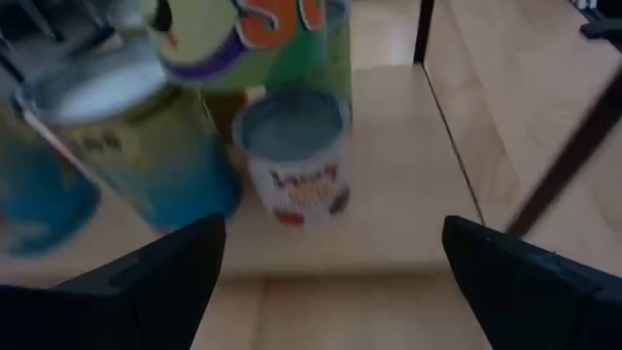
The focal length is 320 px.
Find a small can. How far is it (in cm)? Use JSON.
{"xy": [292, 156], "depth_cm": 16.4}
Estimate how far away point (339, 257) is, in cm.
18.2
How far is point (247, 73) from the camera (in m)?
0.113
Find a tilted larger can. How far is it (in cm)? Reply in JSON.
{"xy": [127, 145], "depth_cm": 13.8}
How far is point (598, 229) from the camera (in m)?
0.219
